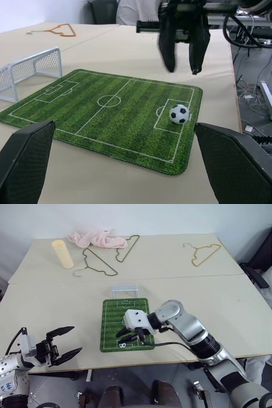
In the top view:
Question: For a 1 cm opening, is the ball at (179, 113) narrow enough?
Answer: No

